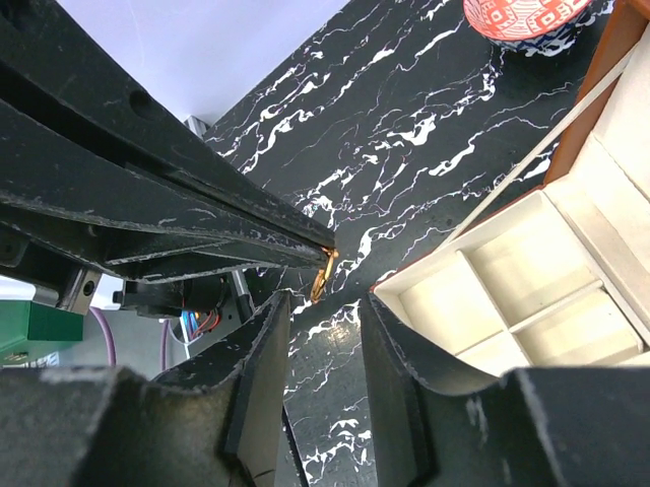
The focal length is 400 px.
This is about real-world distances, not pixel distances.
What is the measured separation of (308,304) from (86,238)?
0.361 metres

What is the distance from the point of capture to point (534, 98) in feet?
1.268

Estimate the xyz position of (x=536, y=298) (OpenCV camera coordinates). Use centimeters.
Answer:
(18.3, 4.5, 34.8)

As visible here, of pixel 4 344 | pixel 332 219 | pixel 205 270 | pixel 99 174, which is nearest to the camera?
pixel 99 174

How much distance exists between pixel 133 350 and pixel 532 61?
666mm

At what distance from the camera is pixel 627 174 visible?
0.806 feet

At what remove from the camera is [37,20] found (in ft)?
0.295

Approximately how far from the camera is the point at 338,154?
496 mm

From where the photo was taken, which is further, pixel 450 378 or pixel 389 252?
pixel 389 252

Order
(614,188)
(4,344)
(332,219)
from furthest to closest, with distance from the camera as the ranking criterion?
(4,344)
(332,219)
(614,188)

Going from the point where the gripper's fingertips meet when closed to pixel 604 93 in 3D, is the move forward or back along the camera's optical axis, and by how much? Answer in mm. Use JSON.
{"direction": "forward", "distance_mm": 72}

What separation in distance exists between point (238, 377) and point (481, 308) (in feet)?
1.109

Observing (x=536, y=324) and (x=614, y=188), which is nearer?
(x=614, y=188)

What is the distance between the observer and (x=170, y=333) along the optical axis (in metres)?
0.593

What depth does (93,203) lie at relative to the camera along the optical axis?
0.098 m

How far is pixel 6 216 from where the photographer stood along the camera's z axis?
0.336 ft

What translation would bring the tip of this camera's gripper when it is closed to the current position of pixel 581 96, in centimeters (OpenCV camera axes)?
(14.3, -10.4, 7.1)

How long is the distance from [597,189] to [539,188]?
0.042m

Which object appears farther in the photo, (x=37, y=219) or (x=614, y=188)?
(x=614, y=188)

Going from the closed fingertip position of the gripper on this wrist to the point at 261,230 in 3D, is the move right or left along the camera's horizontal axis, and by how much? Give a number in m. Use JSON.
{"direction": "left", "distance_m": 0.020}

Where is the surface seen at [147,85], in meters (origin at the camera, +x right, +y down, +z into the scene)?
(-0.274, -0.246, 0.597)

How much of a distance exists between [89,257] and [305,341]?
1.187ft

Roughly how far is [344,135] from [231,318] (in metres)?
0.281

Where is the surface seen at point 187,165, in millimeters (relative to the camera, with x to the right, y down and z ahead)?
(-41, -24, 115)

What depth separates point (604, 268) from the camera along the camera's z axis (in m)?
0.281

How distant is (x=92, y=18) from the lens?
49.0cm

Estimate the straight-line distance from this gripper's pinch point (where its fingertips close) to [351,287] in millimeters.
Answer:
305
